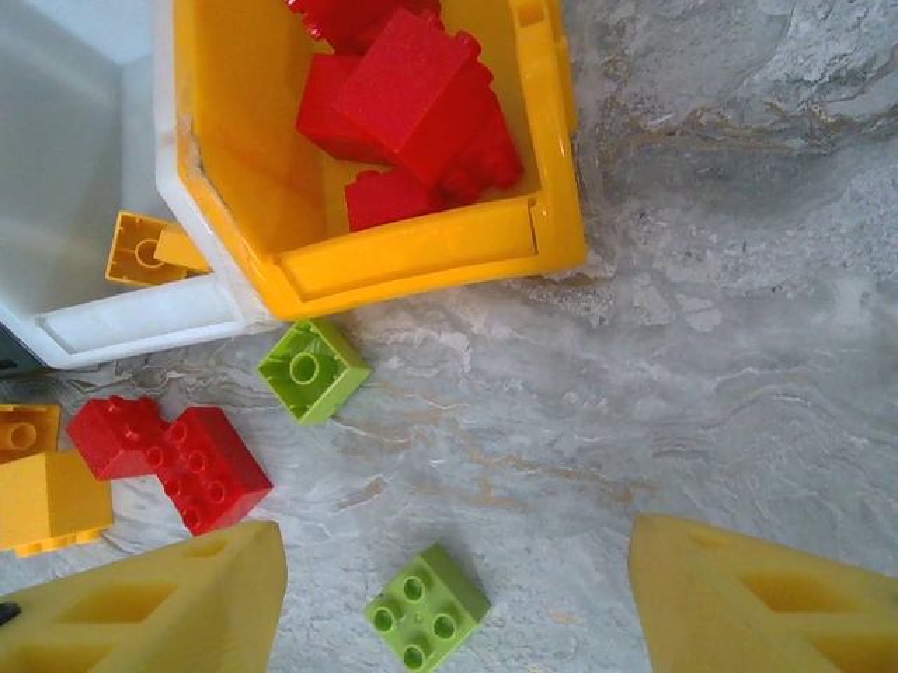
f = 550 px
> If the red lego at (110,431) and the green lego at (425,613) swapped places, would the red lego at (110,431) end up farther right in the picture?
yes
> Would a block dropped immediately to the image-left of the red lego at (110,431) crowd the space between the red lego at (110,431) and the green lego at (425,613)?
no
